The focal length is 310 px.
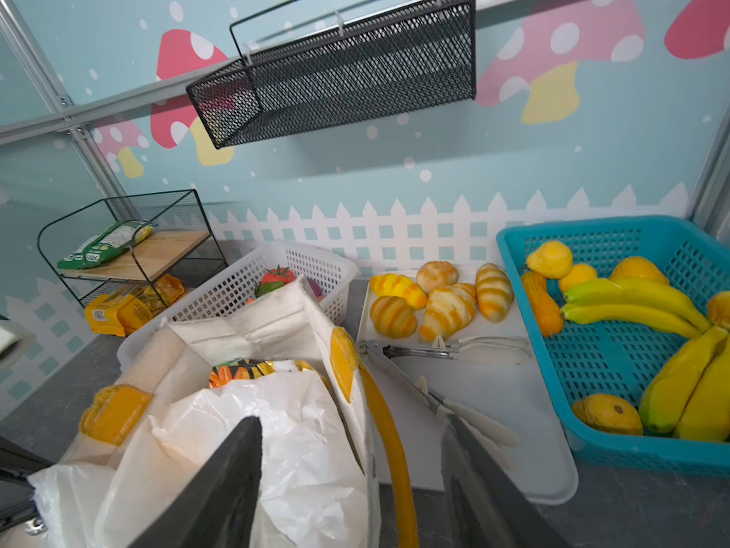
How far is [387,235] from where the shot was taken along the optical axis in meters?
0.654

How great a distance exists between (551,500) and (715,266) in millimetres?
359

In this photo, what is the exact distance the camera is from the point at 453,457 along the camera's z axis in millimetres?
86

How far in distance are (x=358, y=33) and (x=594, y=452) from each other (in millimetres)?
549

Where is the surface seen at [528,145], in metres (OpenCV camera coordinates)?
(0.257, -0.192, 0.492)

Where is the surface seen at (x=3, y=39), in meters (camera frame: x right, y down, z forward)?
(-0.752, -0.456, 0.583)

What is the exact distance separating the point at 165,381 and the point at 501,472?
0.960 ft

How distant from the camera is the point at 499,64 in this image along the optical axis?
442 mm

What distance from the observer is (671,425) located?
1.082ft

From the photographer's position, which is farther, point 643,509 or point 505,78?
point 505,78

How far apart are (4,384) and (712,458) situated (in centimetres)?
108.4

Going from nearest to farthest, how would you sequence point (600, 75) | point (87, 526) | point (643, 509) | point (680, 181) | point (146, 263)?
point (87, 526)
point (643, 509)
point (600, 75)
point (680, 181)
point (146, 263)

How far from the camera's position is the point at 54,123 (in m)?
0.649

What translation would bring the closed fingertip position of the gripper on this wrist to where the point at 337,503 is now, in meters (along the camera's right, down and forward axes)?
(-0.010, 0.075, 0.083)

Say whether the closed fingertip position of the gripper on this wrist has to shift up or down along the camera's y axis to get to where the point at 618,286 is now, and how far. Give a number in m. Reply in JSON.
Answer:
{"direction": "up", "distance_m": 0.032}

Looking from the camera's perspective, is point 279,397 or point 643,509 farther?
point 643,509

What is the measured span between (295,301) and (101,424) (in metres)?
0.172

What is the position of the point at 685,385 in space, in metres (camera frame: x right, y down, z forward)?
(0.362, 0.117, 0.370)

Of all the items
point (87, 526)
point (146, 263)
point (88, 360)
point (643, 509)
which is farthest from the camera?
point (88, 360)

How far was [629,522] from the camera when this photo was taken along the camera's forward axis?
31.5 cm

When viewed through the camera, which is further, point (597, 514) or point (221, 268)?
point (221, 268)

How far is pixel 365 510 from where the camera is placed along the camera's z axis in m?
0.173

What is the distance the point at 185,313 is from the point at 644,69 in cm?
77.6

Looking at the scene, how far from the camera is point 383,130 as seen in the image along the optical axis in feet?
1.762

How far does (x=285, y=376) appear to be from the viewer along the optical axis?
0.250 m

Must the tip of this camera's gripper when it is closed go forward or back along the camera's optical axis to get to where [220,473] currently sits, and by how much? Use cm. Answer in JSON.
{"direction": "back", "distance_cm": 2.6}

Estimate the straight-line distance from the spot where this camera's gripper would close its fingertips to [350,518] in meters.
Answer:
0.109
